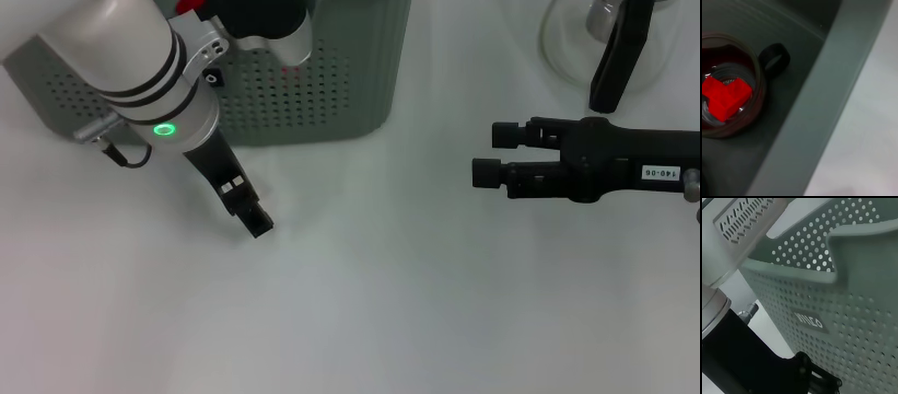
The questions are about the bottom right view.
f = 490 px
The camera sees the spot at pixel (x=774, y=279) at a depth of 421 mm.
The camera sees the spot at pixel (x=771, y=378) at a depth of 364 mm.
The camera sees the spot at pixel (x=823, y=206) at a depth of 604 mm.
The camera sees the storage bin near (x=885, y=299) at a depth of 300 mm.
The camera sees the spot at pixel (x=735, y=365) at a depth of 350 mm.
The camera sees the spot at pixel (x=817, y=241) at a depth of 608 mm.
